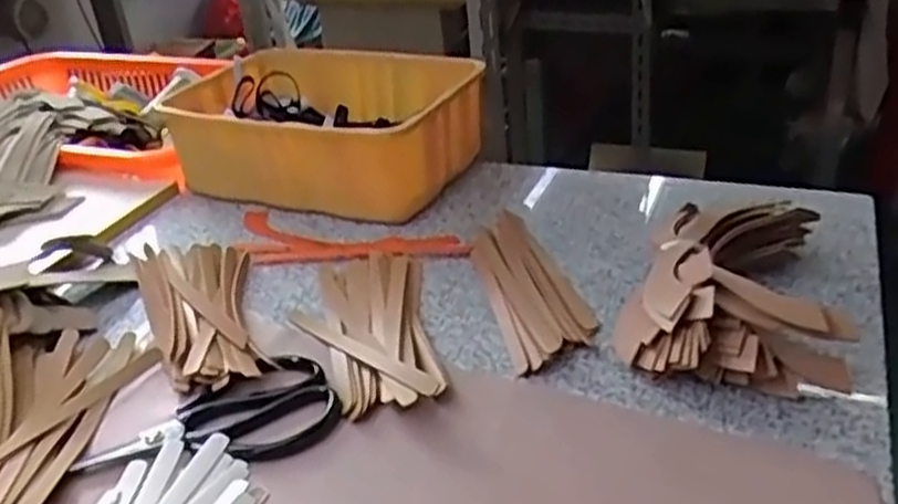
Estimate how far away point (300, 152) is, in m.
0.869
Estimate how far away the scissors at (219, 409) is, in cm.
57.9
